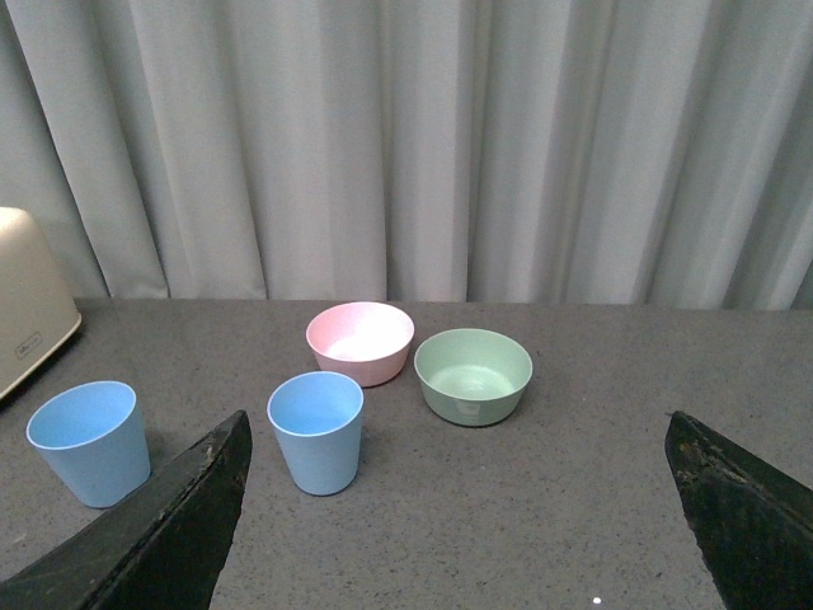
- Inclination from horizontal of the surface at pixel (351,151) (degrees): 87
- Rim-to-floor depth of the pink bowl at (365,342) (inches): 1.7
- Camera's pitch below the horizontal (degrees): 30
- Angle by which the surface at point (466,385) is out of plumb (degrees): 86
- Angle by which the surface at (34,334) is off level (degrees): 89
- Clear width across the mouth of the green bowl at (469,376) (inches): 4.6
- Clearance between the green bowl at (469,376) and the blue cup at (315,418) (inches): 2.9
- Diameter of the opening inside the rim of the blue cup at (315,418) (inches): 2.9
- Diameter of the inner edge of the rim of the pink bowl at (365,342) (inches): 4.5
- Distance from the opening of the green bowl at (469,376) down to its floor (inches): 1.7
